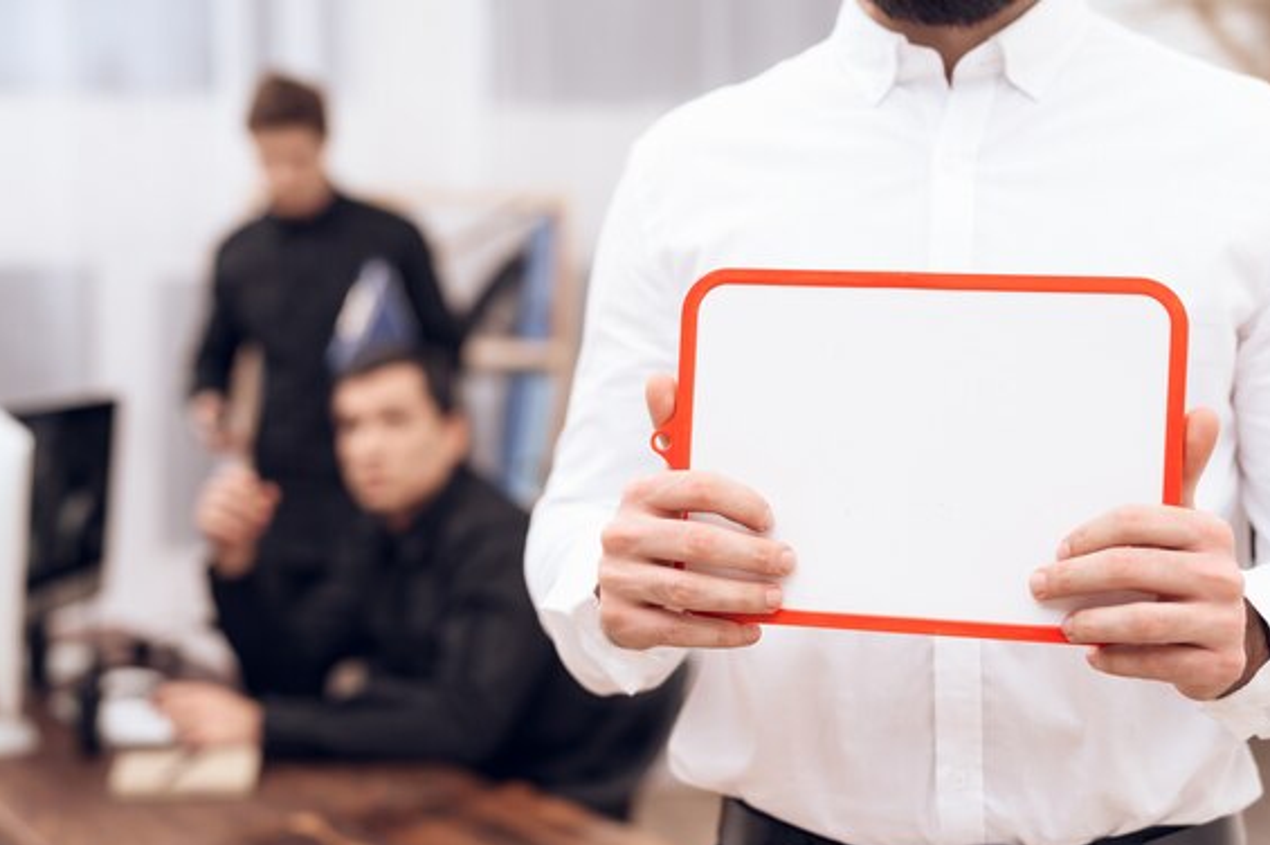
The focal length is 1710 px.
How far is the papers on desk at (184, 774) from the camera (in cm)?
203.3
